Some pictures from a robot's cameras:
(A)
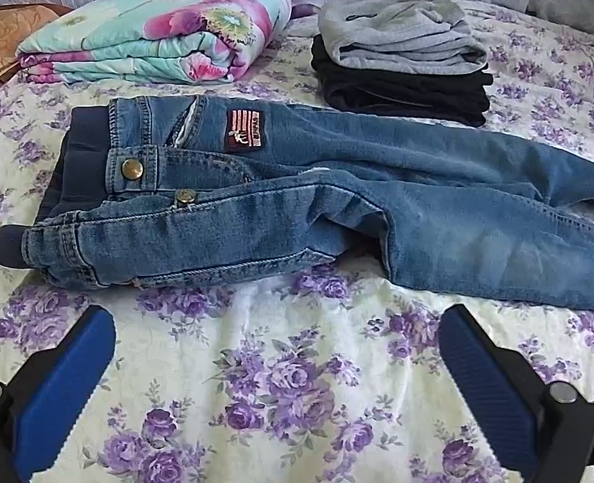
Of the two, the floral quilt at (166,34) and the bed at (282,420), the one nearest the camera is the bed.
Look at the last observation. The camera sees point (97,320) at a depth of ten centimetres.
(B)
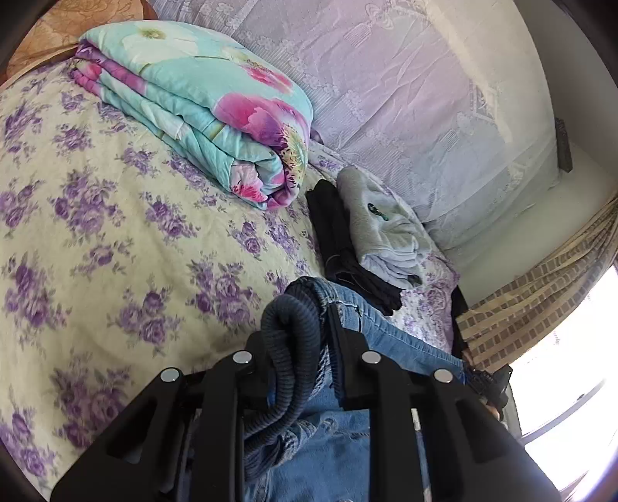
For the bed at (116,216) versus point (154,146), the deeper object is point (154,146).
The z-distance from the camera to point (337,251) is thirty-eight centimetres.
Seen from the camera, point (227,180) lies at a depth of twenty-seven centimetres.
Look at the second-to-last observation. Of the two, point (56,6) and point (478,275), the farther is point (56,6).
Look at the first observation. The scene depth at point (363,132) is thirty-nine centimetres.
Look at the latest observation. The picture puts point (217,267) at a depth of twenty-two centimetres.
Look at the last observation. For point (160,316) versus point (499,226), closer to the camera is point (160,316).
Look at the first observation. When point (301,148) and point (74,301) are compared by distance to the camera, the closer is point (74,301).
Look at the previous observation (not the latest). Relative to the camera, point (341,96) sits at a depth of fifty-one centimetres.
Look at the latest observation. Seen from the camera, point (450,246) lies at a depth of ninety-five centimetres.
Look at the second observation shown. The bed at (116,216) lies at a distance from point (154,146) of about twelve centimetres.
